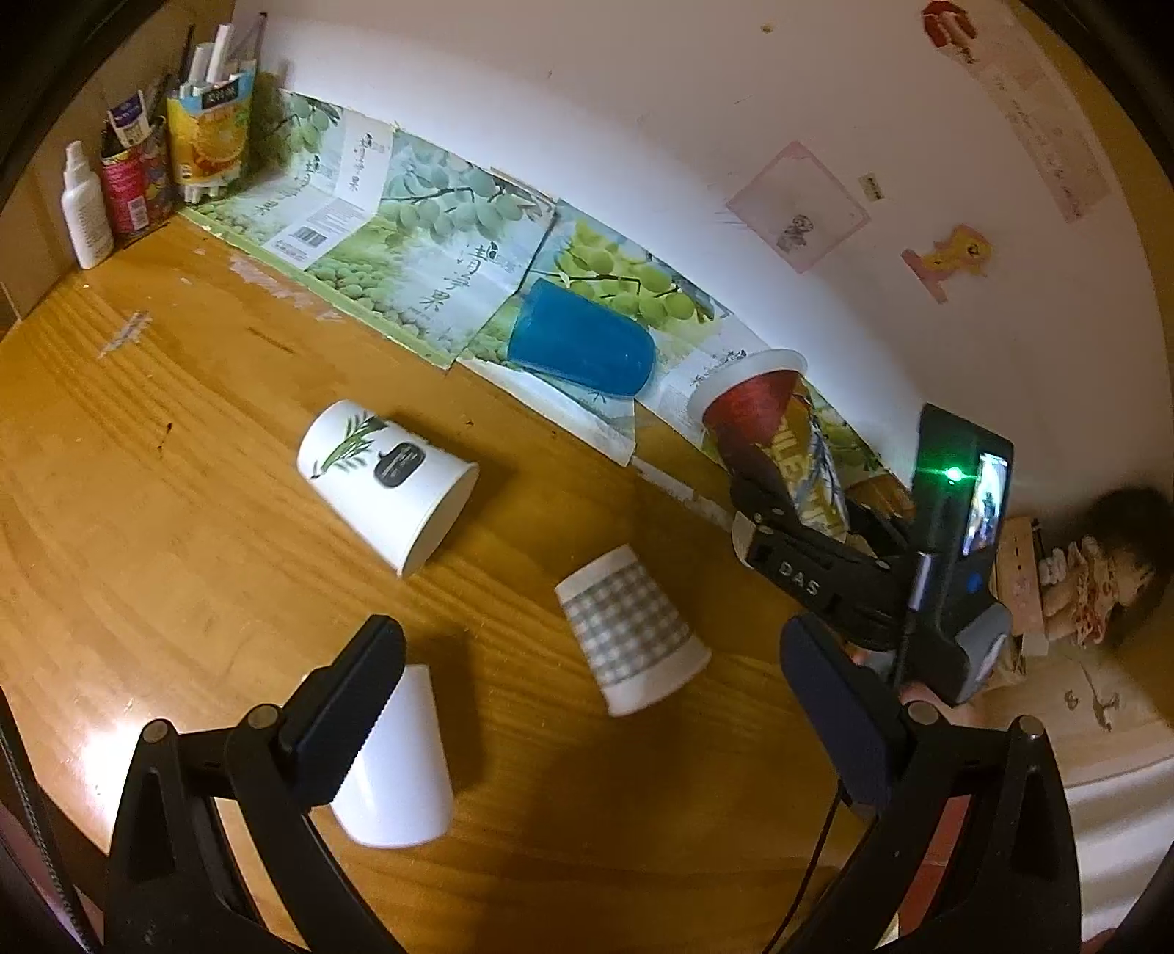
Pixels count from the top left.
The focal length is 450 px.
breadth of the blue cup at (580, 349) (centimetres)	6.2
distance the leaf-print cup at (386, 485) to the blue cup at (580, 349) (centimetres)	17.5
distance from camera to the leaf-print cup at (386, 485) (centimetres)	19.6
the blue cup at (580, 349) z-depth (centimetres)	31.1
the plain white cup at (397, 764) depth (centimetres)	16.1
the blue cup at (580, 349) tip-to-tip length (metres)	0.107
